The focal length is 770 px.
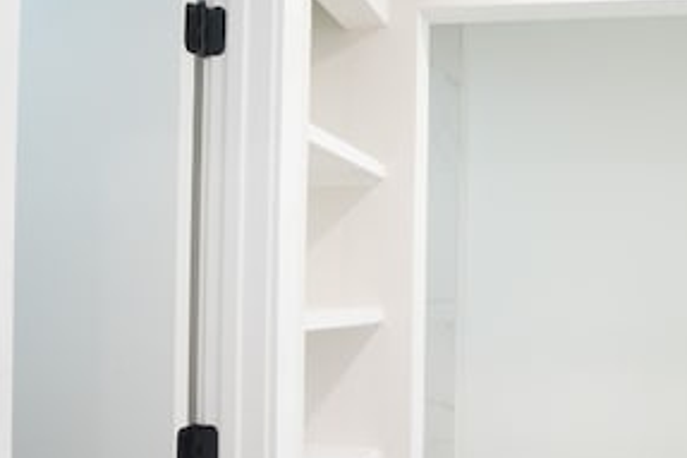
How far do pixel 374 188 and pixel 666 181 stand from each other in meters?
1.31

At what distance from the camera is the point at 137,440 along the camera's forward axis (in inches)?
54.8

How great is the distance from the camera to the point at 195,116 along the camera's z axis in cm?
153

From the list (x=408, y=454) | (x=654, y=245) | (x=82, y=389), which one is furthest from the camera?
(x=654, y=245)

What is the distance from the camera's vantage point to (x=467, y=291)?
300 centimetres

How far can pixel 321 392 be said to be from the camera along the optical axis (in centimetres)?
213

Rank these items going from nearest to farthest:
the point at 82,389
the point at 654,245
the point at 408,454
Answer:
the point at 82,389
the point at 408,454
the point at 654,245

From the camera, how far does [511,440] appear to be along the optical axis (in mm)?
2886

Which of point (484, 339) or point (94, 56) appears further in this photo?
point (484, 339)

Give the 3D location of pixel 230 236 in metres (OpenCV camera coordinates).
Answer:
(-0.20, 0.02, 1.47)

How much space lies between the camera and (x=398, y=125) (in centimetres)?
211

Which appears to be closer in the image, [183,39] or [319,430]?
[183,39]

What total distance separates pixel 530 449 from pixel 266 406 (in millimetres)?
1739

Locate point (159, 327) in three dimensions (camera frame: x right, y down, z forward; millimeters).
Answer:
(-315, 177, 1401)

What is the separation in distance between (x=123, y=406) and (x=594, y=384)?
1.96 meters

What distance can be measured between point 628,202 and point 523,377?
79 cm

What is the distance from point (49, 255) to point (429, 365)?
70.8 inches

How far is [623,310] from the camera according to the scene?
279 cm

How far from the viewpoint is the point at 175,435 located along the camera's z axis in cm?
139

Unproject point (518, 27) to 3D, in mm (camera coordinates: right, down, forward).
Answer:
(699, -787, 3028)

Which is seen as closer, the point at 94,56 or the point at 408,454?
the point at 94,56

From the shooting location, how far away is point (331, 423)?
2115 mm

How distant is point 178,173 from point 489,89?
1.89 metres
